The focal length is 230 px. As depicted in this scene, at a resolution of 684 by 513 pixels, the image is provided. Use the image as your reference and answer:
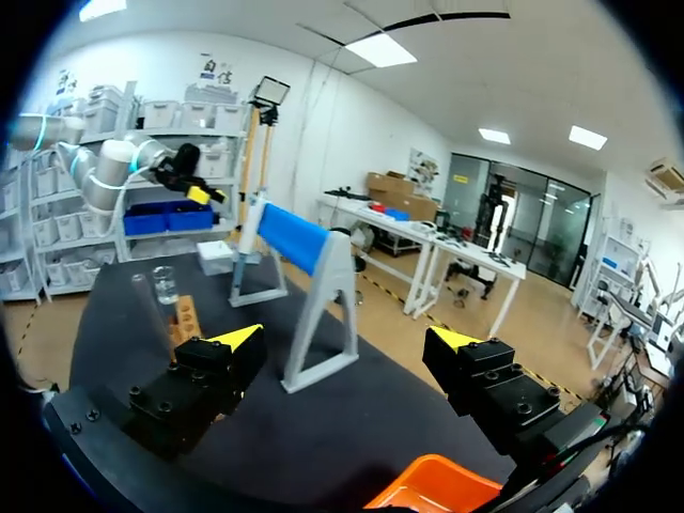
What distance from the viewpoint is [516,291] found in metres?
2.789

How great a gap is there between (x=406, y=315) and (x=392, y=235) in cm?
165.1

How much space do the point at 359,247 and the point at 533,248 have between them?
4.270 m

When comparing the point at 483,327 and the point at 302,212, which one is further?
the point at 302,212

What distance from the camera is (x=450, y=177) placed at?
17.854 feet

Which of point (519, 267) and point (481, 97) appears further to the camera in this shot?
point (481, 97)

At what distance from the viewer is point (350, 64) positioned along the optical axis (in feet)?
7.342

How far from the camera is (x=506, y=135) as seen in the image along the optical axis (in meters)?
3.087

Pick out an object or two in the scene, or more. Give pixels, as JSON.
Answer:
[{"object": "orange tray", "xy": [428, 486]}]

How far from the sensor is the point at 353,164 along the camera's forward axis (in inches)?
128.05

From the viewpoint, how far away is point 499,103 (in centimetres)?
209.2

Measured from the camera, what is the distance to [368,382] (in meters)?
0.370

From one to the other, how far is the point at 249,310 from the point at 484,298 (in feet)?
9.396

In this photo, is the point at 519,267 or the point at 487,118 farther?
the point at 487,118

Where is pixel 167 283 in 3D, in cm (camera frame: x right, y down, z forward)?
(-44.3, 8.5, 42.3)

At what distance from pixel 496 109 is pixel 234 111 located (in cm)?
342.6

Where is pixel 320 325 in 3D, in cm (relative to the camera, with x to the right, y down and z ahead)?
(-6.3, 18.2, 51.7)

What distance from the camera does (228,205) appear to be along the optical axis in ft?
7.230
